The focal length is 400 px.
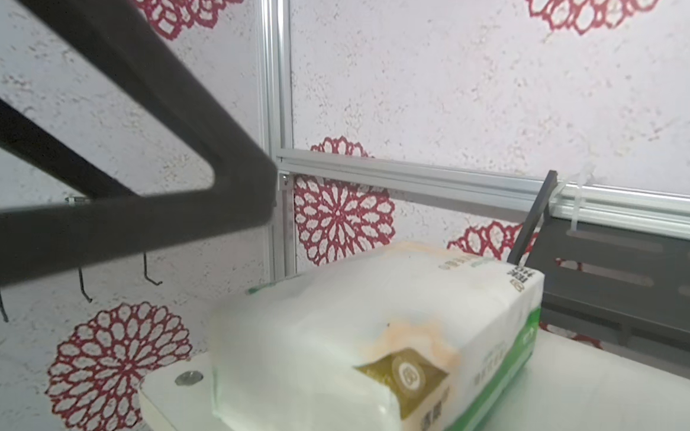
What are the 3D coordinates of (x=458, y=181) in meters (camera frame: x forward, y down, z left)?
(0.429, -0.033, -0.126)

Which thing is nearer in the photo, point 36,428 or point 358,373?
point 358,373

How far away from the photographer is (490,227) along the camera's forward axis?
44.0 cm

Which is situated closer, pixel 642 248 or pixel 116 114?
pixel 642 248

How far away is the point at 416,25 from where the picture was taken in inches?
18.77

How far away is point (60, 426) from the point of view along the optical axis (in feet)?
1.67

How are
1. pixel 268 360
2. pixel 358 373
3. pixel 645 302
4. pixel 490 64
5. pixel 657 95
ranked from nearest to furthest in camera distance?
1. pixel 358 373
2. pixel 268 360
3. pixel 645 302
4. pixel 657 95
5. pixel 490 64

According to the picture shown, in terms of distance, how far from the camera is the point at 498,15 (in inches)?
16.19

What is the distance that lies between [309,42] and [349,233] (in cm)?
25.8

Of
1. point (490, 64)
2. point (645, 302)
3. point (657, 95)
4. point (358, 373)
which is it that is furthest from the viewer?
point (490, 64)

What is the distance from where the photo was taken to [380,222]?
0.55 meters

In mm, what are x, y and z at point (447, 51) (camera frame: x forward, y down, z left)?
(454, -170, -117)

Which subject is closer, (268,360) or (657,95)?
(268,360)

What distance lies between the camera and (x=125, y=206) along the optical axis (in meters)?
0.07

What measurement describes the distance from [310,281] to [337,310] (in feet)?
0.10

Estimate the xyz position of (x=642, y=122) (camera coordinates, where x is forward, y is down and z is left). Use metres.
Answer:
(0.332, -0.076, -0.262)

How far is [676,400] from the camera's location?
181 mm

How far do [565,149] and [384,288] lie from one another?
0.31 m

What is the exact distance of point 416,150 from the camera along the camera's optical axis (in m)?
0.50

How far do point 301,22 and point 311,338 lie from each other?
55.6cm

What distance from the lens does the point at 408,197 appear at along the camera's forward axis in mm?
514

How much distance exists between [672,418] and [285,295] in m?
0.19

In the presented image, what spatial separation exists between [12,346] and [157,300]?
15.3cm
